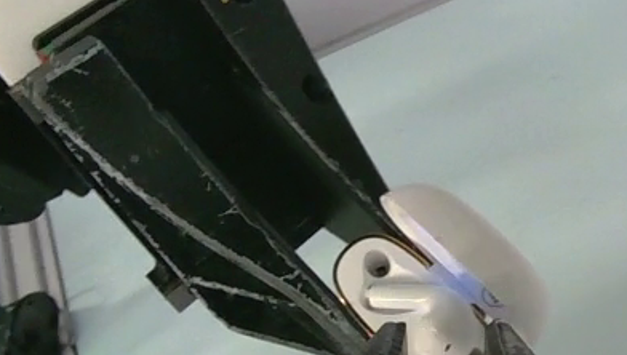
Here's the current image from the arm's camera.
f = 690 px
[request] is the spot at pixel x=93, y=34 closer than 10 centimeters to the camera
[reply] no
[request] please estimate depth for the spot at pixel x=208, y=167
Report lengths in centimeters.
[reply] about 19.4 centimeters
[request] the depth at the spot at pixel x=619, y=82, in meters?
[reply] about 0.667 meters
